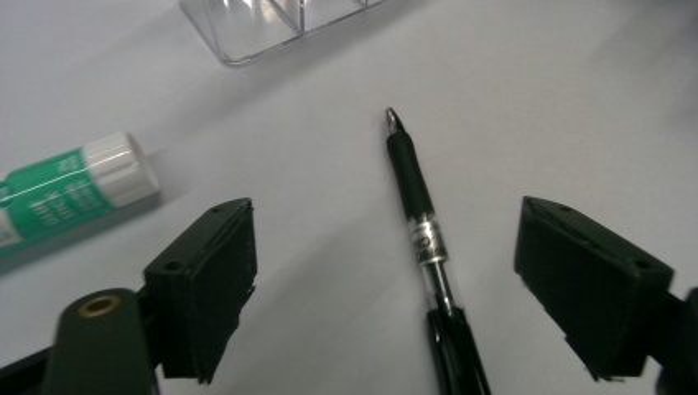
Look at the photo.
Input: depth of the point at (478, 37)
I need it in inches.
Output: 8.0 inches
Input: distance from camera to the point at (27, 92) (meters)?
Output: 0.158 meters
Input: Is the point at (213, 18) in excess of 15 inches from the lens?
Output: no
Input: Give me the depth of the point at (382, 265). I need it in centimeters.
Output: 14.1 centimeters
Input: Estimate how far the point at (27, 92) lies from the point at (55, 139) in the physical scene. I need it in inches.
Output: 1.2 inches
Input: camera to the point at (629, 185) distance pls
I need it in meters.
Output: 0.170 meters
